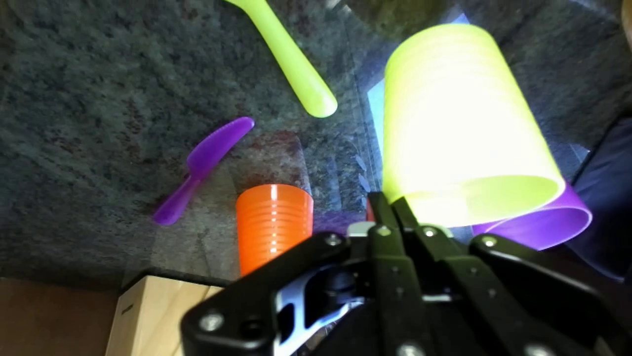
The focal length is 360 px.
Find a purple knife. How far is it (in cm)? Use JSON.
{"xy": [205, 157], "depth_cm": 28.9}
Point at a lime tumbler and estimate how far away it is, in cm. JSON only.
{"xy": [459, 113], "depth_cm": 14.4}
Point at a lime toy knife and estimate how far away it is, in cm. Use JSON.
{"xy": [291, 61], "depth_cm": 21.7}
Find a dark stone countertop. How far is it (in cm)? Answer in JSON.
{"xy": [98, 94], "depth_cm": 23.5}
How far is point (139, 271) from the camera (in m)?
0.47
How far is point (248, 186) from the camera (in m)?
0.33
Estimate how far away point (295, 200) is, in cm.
33.2
